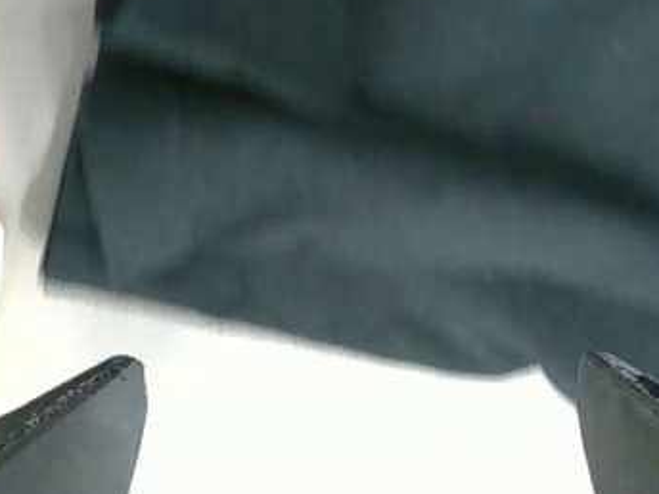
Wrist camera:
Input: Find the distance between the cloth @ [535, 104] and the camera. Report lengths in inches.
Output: 7.5 in.
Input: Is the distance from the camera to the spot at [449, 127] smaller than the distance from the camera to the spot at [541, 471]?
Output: Yes.
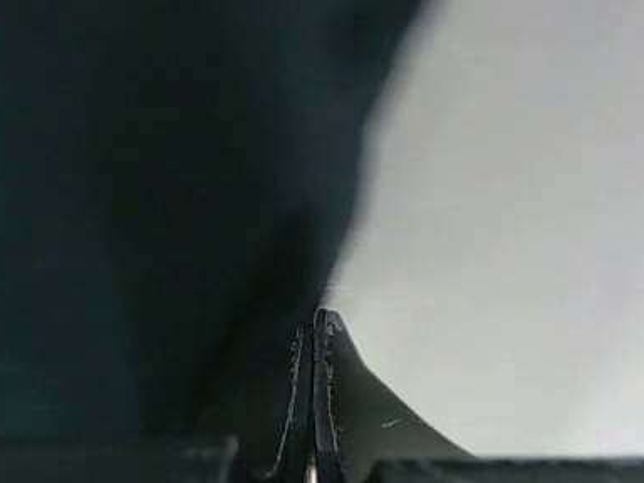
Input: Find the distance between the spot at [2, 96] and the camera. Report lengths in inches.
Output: 4.0 in.
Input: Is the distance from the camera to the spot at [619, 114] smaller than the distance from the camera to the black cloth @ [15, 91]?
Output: No.
